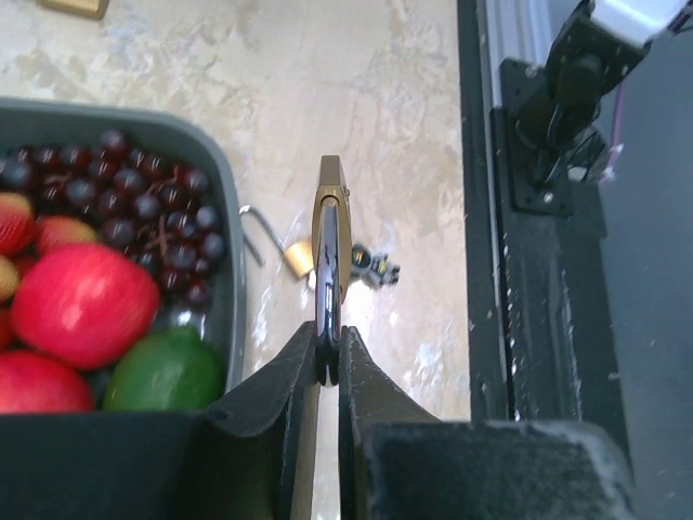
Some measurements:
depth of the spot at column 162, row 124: 301 millimeters
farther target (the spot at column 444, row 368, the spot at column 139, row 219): the spot at column 444, row 368
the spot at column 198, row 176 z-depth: 310 millimeters
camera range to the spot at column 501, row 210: 429 millimeters
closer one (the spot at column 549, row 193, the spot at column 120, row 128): the spot at column 120, row 128
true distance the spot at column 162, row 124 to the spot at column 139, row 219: 73 millimeters
